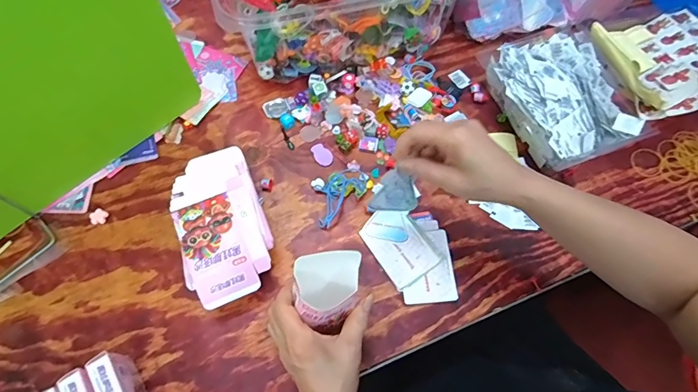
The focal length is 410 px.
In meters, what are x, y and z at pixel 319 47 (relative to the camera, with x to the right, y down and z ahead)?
(-0.041, -0.208, 0.574)

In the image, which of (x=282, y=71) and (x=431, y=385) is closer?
(x=431, y=385)

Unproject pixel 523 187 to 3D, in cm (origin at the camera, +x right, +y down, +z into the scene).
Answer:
(16.2, -0.8, 37.9)

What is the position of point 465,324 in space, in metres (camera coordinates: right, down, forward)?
(0.138, 0.152, 0.483)

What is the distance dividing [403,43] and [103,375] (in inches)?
22.24

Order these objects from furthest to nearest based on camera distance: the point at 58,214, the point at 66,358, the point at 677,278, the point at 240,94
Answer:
the point at 240,94 → the point at 58,214 → the point at 66,358 → the point at 677,278

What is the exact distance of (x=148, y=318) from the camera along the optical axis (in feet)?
1.568

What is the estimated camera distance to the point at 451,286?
1.614ft

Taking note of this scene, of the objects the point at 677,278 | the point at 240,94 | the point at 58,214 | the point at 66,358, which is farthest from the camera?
the point at 240,94

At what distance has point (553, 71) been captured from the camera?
1.802 ft

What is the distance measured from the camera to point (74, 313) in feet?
1.568

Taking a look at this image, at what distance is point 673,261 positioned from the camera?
0.352 m

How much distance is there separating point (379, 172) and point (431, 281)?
159mm

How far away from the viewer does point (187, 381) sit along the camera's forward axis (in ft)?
1.479

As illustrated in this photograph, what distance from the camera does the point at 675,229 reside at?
37.2cm

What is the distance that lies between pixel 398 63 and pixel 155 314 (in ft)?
1.575

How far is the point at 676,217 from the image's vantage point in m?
0.542

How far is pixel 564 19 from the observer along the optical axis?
2.185 ft

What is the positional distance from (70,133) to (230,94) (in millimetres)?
308

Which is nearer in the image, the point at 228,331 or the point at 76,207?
the point at 228,331

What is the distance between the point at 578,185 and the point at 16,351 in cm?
71.3

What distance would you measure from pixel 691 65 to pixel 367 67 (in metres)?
0.462
